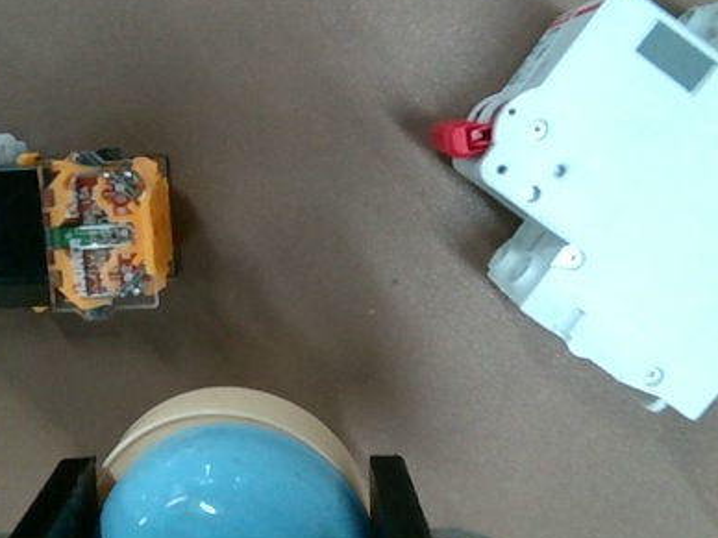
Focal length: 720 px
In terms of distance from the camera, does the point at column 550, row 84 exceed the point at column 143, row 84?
No
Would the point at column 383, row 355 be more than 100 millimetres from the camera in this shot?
Yes
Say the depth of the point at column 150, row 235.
148 millimetres
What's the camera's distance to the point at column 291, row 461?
142 millimetres
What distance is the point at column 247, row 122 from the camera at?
170 millimetres
